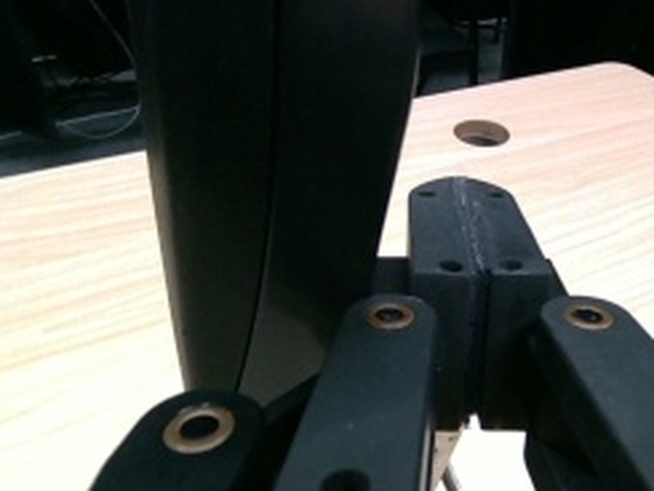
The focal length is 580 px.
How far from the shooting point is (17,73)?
4.865 ft

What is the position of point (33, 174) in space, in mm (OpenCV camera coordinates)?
(-216, -53, 468)

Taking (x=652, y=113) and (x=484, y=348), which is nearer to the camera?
(x=484, y=348)

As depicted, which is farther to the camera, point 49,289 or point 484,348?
point 49,289

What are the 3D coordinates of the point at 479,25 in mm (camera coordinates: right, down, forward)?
(362, -526, 1331)

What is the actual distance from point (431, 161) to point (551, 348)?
407mm

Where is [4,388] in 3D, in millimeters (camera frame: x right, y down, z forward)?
(-157, 70, 315)

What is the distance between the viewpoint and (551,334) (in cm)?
6.9

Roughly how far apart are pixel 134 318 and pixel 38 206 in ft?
0.474

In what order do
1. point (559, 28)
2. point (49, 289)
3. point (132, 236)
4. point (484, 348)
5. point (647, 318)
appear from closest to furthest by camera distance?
point (484, 348)
point (647, 318)
point (49, 289)
point (132, 236)
point (559, 28)

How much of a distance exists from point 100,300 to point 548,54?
1.206 meters

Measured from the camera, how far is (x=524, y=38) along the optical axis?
4.186 feet

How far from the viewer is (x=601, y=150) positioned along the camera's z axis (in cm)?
46.9

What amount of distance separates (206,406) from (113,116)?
6.327 ft

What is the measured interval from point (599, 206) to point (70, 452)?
36.0cm

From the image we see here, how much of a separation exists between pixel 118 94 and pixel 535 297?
205.3 cm

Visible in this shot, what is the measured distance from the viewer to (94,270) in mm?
379

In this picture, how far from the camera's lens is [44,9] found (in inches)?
72.98

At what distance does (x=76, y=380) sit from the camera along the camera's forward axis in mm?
315

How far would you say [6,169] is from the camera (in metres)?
1.618

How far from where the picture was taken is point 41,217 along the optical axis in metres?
0.426

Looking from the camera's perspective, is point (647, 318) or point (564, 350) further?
point (647, 318)

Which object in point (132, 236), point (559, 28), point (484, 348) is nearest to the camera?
point (484, 348)
